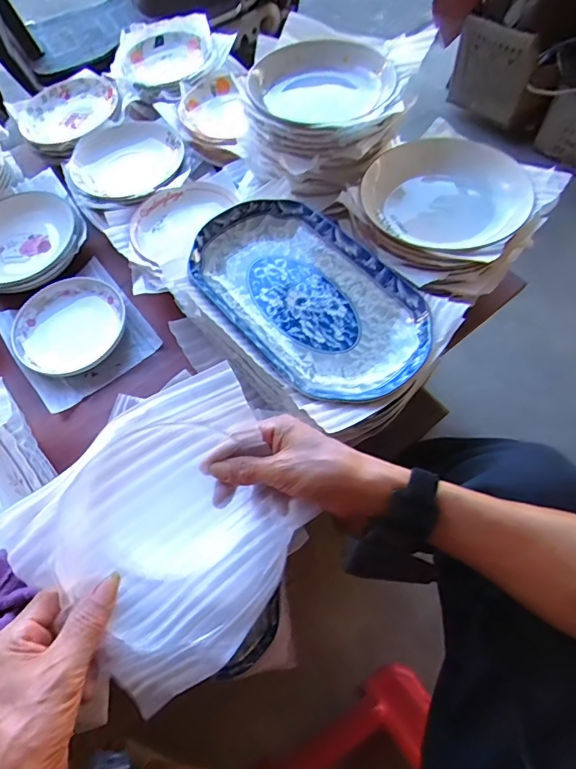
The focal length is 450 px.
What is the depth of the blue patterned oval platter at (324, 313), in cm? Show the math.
Endpoints: (227, 208), (404, 385)
Real size ≈ 29.5 cm
Size in the image = √((404 - 227)² + (385 - 208)²) = 250 px
Distance = focal length × real size / size in the image = 450 × 29.5 / 250 = 53.1 cm
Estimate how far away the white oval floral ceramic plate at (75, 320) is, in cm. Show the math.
Endpoints: (12, 325), (125, 324)
Real size ≈ 17.7 cm
Size in the image = √((125 - 12)² + (325 - 324)²) = 113 px
Distance = focal length × real size / size in the image = 450 × 17.7 / 113 = 70.5 cm
